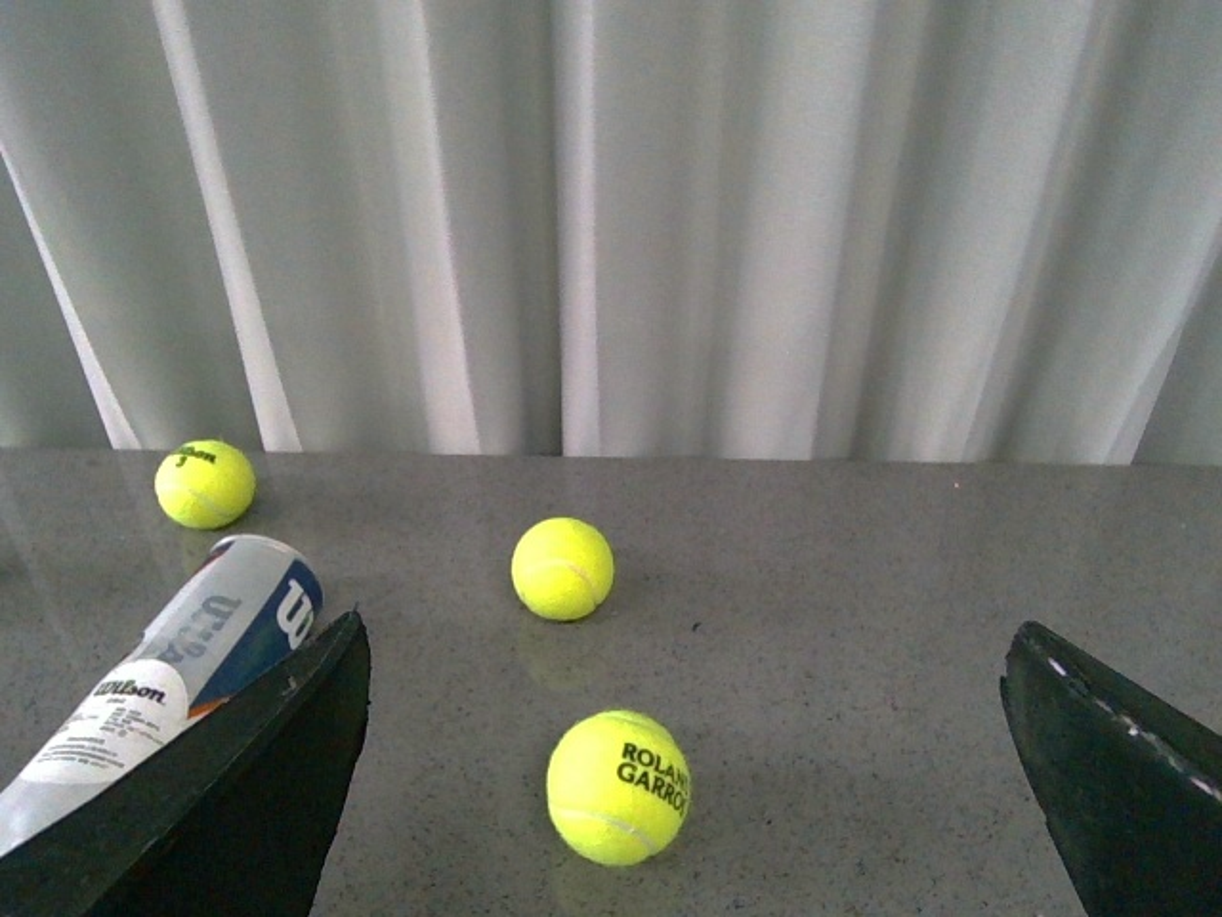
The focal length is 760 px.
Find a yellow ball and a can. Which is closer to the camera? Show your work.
Yellow ball: pixel (617, 772), depth ≈ 33.3 cm
Can: pixel (249, 606), depth ≈ 42.2 cm
Depths: 33.3 < 42.2
Closer to the camera: yellow ball
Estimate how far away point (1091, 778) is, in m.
0.083
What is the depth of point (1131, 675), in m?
0.478
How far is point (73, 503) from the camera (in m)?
0.632
